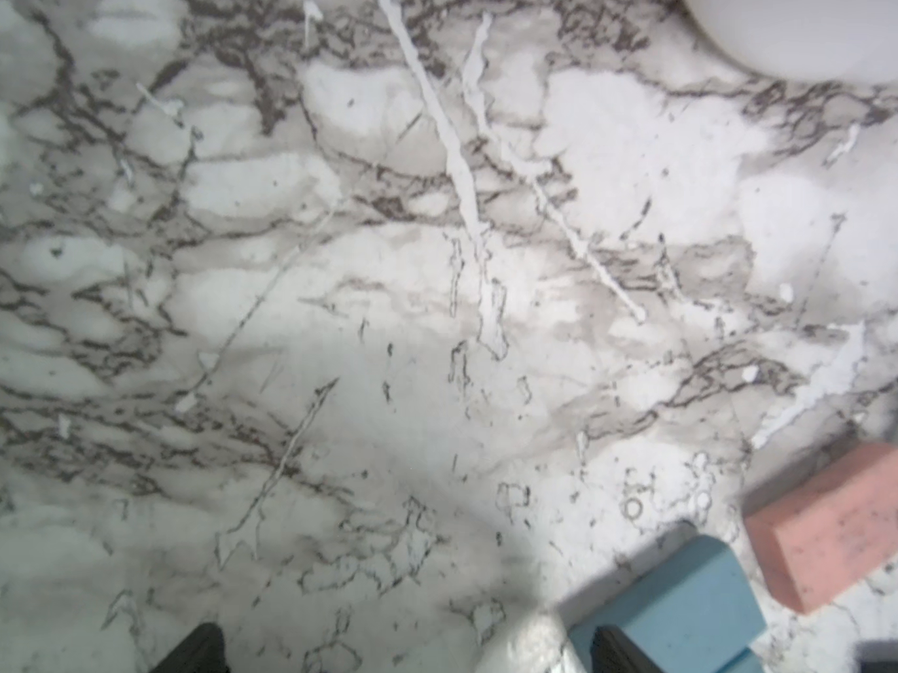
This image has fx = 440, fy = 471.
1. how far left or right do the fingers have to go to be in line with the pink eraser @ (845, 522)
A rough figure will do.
right: 11 cm
